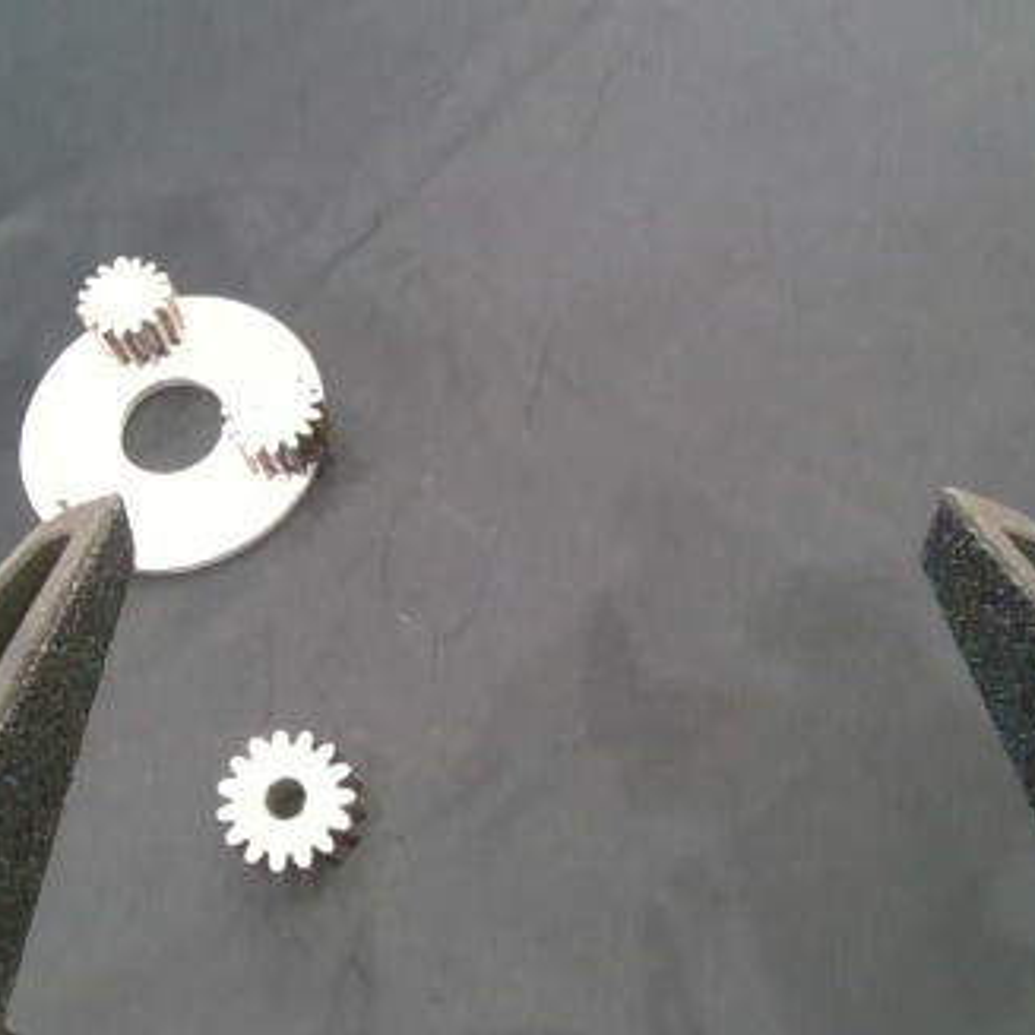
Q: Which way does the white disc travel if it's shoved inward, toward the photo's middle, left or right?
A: right
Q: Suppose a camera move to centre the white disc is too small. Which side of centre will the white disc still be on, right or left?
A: left
